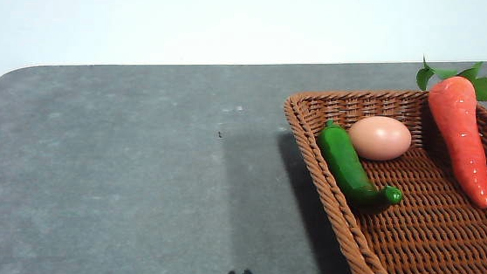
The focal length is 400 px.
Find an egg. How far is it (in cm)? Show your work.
Location: (380, 138)
Edge pixels: (351, 138), (410, 138)
Span in the image = 410 - 351 = 59 px
Real span ≈ 5.6 cm
Distance = focal length · real span / span in the image = 400 · 5.6 / 59 = 38.0 cm
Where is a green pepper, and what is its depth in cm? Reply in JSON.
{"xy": [362, 195], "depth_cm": 30.5}
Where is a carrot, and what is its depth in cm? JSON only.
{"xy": [452, 99], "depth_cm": 37.5}
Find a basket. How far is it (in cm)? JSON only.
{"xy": [430, 259], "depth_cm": 28.7}
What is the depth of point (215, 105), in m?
0.557
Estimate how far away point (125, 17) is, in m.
0.664
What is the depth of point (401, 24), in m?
0.715
